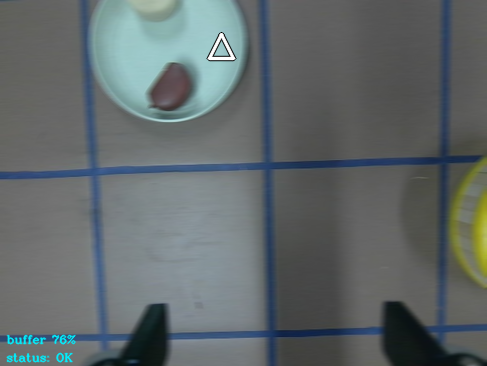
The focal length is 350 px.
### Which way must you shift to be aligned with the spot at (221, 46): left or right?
left

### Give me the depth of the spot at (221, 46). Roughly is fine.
47 cm

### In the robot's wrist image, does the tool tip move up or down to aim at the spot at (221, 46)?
up

